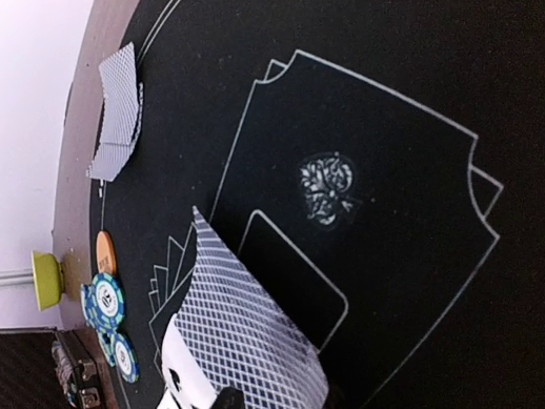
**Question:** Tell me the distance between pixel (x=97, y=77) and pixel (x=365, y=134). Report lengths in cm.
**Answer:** 30.3 centimeters

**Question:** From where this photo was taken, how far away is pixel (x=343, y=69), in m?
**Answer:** 0.085 meters

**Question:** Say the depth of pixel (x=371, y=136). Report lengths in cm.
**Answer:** 8.0 centimeters

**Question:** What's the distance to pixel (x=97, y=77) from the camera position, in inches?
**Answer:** 11.7 inches

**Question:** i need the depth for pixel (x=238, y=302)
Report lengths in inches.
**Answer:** 4.4 inches

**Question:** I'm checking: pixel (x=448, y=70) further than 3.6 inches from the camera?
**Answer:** No

